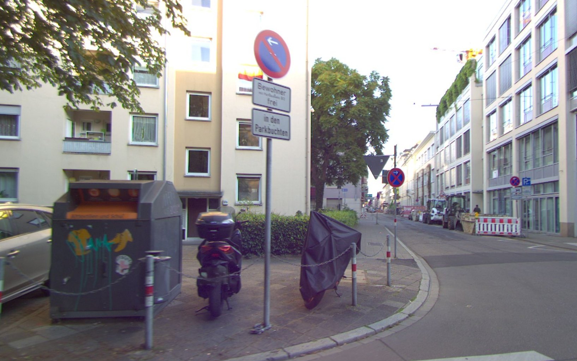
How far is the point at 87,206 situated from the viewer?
4.69 meters

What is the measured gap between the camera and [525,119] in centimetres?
2295

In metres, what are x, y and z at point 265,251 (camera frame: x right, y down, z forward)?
(-0.67, 1.97, 9.96)

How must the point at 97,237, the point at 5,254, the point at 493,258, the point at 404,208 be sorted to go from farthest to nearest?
the point at 404,208
the point at 493,258
the point at 5,254
the point at 97,237

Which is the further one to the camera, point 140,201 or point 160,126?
point 160,126

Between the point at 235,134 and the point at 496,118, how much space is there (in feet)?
73.1

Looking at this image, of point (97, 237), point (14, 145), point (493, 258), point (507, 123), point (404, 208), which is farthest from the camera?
point (404, 208)

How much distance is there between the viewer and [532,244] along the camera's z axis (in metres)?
13.4

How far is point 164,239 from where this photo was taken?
16.7 feet

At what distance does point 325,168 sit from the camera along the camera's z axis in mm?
33803

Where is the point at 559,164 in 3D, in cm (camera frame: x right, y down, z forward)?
(1505, -87, 1877)

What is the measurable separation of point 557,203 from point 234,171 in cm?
1796

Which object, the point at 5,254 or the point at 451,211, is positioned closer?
the point at 5,254

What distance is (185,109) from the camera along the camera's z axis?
18257mm

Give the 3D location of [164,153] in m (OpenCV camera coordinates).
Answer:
(-6.11, -1.28, 17.46)

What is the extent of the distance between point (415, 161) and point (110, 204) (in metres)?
76.9

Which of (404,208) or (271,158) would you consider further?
(404,208)

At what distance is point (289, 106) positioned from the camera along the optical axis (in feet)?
14.7

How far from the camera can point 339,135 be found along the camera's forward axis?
80.9 feet

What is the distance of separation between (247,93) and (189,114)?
18.5 m

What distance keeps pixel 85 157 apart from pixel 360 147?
19.9 metres

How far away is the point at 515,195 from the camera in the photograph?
20125 millimetres

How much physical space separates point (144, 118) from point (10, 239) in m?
13.6
